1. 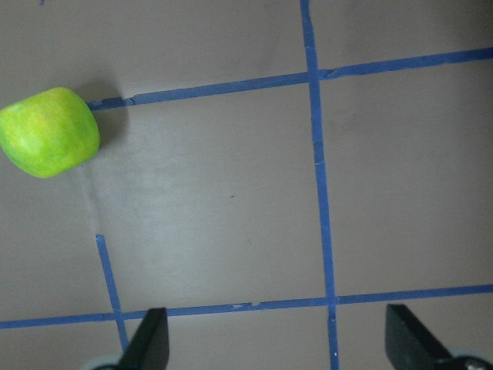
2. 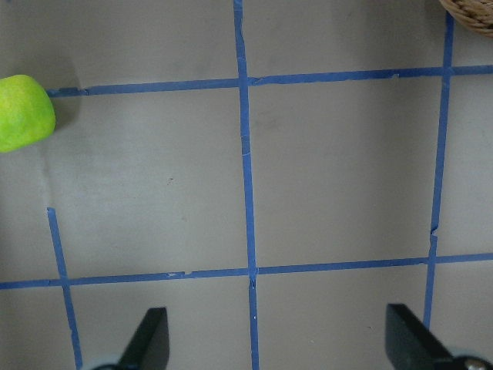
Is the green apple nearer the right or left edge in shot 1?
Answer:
left
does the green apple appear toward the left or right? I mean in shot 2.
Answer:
left
